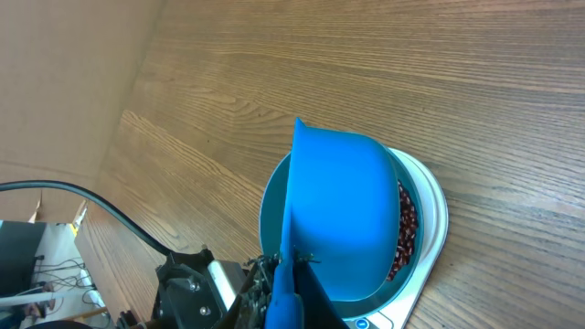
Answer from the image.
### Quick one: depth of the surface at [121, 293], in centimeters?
65.1 centimeters

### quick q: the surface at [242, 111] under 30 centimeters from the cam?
no

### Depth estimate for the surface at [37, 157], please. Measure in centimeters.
78.4 centimeters

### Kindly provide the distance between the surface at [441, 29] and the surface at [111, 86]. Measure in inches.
33.6 inches

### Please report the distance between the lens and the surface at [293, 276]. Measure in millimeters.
77 millimeters

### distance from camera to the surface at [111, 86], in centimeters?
84.4 centimeters

